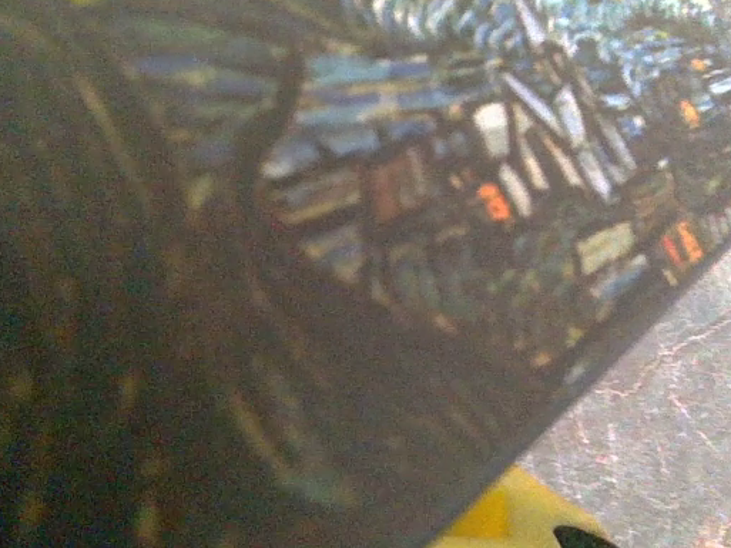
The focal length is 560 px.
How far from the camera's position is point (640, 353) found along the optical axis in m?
0.17

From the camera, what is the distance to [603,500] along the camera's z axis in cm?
14.5

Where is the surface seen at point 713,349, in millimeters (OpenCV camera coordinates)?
(117, 25, 193)

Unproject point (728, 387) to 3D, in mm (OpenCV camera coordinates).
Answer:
(120, 38, 191)

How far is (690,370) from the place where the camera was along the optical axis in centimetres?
18.3

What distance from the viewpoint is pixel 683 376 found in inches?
7.06

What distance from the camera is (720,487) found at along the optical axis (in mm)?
173

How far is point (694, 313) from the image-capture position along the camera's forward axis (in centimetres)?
19.3

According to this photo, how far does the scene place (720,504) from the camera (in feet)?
0.56

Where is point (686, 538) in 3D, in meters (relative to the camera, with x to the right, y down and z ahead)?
(0.087, 0.072, 0.158)

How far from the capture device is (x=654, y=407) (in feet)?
0.55

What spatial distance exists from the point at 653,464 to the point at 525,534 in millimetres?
116

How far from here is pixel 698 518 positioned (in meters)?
0.16
